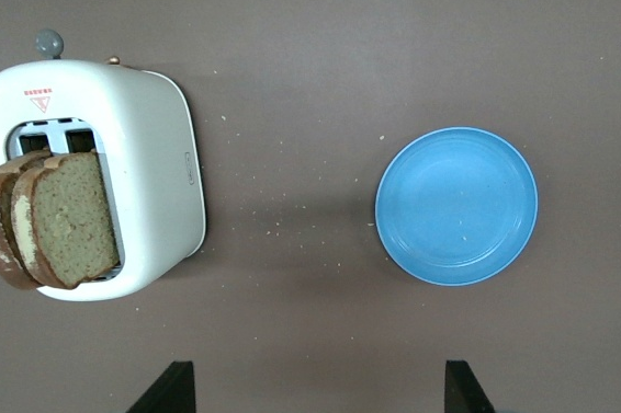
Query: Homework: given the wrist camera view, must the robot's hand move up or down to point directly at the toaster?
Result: up
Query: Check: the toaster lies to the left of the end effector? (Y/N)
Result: Y
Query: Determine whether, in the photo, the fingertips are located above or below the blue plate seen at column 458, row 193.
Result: below
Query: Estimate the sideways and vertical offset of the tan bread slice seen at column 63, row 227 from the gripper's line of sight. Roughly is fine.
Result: left: 220 millimetres / up: 32 millimetres
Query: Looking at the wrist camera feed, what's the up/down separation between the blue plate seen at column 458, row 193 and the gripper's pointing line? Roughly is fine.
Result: up: 50 millimetres
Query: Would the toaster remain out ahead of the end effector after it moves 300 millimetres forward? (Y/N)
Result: N
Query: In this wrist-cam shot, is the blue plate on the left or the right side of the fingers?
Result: right
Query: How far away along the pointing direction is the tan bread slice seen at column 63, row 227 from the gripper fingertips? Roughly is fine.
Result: 178 millimetres
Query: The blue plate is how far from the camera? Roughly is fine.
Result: 534 millimetres
